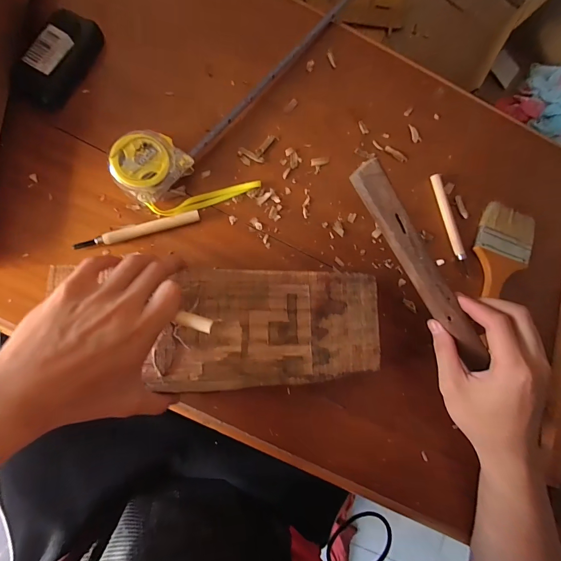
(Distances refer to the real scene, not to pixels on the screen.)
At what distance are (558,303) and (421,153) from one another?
0.250m

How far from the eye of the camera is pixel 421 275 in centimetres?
30.5

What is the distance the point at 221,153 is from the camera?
1.227 feet

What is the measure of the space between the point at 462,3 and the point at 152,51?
558mm

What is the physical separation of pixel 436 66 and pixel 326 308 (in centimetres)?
52.5

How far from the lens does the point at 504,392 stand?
264 mm

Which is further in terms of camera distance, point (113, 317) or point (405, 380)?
point (405, 380)

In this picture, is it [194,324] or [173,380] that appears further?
[173,380]

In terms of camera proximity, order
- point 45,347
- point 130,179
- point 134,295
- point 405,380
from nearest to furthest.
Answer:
1. point 45,347
2. point 134,295
3. point 130,179
4. point 405,380

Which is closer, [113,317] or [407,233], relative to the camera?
[113,317]

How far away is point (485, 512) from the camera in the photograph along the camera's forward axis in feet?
1.047

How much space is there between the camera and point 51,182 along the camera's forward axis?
1.137 feet

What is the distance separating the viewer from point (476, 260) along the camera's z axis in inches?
15.47

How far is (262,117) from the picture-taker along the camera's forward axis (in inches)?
15.18

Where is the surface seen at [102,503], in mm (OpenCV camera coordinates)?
(-204, 256, 379)

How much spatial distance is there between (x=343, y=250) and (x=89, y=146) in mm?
301

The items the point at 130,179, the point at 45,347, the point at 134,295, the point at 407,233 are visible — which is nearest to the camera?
the point at 45,347

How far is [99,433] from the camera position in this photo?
405 mm

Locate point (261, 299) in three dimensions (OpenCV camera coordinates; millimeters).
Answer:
(-18, 18, 319)

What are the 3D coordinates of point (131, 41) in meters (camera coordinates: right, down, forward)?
(-0.170, -0.274, 0.377)

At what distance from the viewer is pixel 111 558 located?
341 mm

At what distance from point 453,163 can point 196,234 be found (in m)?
0.327

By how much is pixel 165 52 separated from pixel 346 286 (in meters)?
0.341
